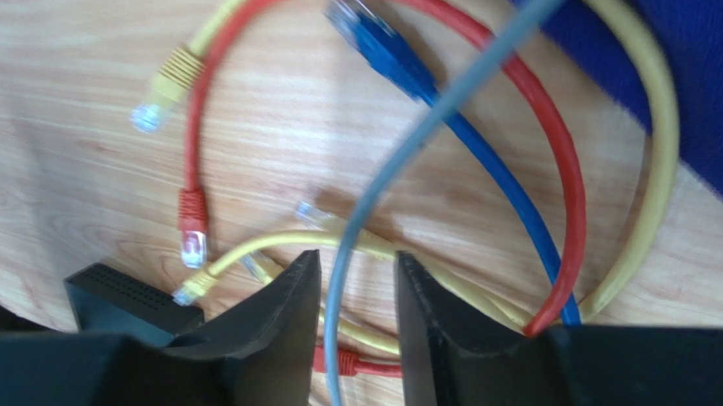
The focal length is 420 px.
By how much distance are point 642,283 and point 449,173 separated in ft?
0.246

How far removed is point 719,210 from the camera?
12.4cm

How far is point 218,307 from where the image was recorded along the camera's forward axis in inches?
3.62

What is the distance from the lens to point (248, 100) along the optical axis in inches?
7.14

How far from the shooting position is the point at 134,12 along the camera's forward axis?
0.622 feet

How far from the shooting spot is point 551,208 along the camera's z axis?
0.476 ft

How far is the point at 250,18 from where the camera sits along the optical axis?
0.166 m

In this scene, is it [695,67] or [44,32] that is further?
[44,32]

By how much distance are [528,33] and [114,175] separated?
9.09 inches

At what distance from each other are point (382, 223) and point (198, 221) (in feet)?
0.331

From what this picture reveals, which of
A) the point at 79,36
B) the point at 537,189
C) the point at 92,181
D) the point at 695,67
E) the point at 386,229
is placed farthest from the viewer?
the point at 92,181

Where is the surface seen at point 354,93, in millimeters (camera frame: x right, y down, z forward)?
(-3, -41, 160)

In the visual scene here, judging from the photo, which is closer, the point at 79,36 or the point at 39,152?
the point at 79,36

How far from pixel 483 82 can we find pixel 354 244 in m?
0.087

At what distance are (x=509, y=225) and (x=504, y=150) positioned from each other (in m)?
0.029

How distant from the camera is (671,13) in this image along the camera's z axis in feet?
0.347

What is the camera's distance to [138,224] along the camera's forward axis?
25.4 centimetres

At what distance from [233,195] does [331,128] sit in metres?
0.070

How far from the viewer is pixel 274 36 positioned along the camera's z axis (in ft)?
0.538

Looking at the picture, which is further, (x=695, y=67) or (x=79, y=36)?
(x=79, y=36)

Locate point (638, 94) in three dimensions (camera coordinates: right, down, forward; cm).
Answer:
(7.6, -3.0, 11.5)

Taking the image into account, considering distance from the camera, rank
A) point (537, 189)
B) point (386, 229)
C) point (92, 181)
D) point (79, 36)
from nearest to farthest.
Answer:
point (537, 189)
point (386, 229)
point (79, 36)
point (92, 181)

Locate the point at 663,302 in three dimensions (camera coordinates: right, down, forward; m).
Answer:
(0.102, 0.034, 0.141)
